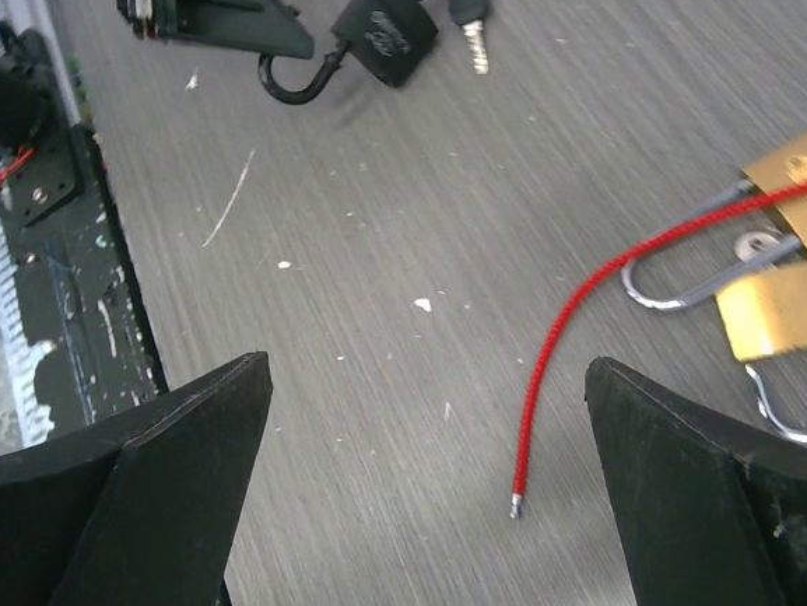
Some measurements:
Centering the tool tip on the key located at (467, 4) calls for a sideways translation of 0.024 m to the right.
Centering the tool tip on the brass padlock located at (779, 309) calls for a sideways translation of 0.164 m to the right.
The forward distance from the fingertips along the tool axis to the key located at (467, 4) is 0.302 m.
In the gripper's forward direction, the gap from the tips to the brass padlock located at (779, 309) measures 0.078 m.
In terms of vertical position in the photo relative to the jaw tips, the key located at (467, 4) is further up.
